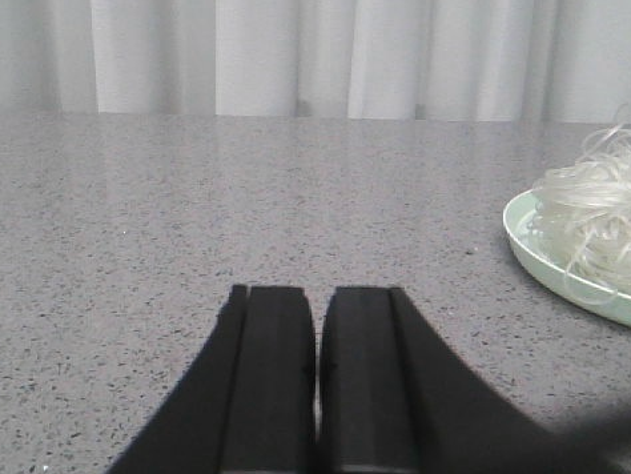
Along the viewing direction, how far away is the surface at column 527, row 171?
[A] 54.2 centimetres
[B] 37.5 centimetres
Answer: A
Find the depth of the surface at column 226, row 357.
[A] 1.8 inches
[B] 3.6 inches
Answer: B
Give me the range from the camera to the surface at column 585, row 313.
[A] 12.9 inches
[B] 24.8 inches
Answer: A
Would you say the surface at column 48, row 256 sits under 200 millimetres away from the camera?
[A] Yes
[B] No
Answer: B
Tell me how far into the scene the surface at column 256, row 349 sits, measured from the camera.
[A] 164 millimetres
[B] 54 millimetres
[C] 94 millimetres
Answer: C
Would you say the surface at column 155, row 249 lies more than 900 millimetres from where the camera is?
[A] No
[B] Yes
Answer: A
